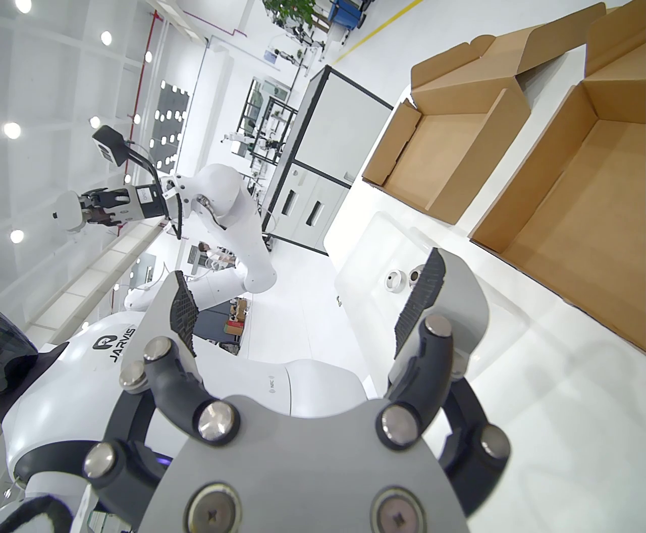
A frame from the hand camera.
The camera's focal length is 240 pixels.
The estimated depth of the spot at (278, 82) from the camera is 5217 mm.
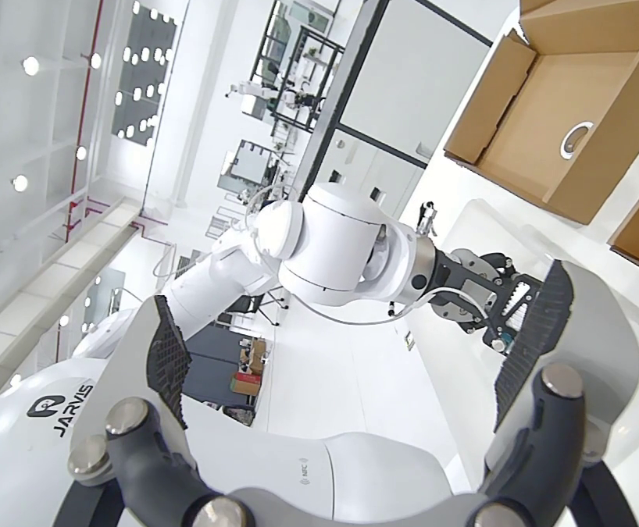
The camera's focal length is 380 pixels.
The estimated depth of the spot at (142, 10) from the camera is 5538 mm.
